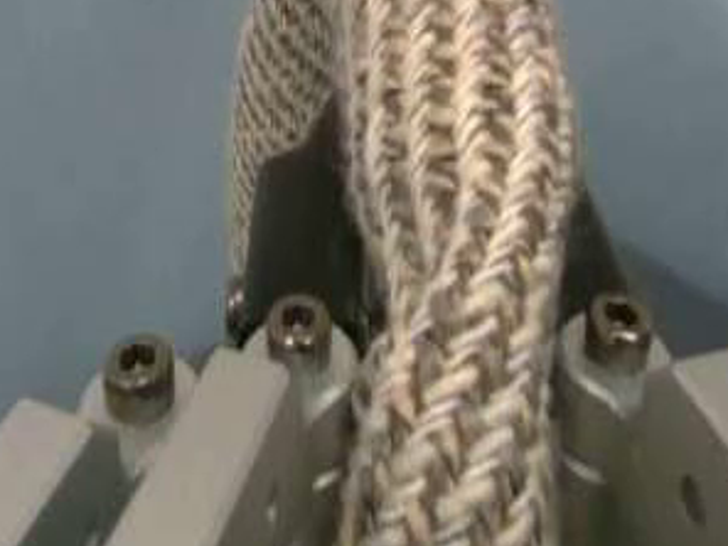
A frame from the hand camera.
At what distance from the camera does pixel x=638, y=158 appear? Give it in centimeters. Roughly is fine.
Around 83 centimeters.
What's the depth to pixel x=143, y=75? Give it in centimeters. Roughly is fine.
It's roughly 60 centimeters from the lens.
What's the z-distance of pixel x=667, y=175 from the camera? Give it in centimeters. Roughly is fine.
Estimated at 80 centimeters.
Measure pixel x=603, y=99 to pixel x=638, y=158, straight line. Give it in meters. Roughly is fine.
Best guess: 0.06 meters.
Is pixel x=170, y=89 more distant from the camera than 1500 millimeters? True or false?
false
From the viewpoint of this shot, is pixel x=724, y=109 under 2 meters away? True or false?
true
